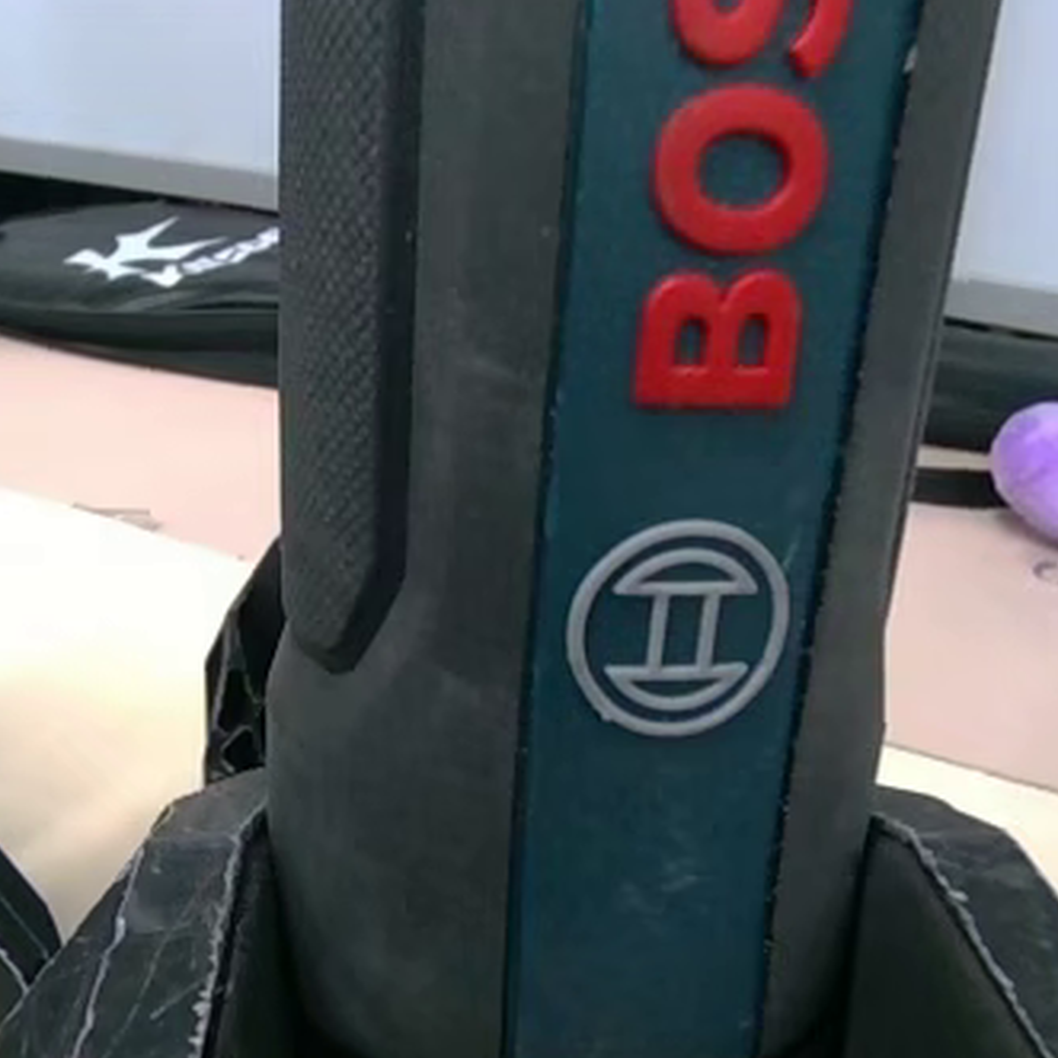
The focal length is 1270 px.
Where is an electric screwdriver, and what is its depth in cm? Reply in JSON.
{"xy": [624, 161], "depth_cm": 5.9}
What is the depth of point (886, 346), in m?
0.064
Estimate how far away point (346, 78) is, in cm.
6.2
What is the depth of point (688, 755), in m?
0.068
